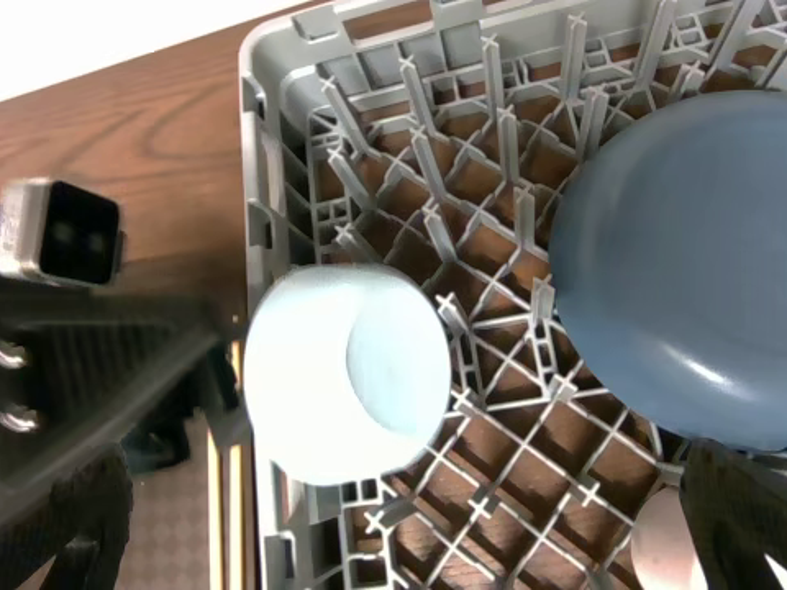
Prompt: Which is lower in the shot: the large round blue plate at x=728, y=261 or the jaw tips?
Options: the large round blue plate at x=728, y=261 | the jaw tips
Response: the jaw tips

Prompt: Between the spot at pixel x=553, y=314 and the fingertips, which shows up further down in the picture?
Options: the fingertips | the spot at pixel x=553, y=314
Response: the fingertips

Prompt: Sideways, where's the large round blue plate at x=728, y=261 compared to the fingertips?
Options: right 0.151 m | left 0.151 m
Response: right 0.151 m

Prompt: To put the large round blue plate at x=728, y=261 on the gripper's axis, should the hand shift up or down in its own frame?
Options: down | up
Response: down

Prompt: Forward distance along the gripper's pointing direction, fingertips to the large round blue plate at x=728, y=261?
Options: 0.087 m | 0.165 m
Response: 0.165 m

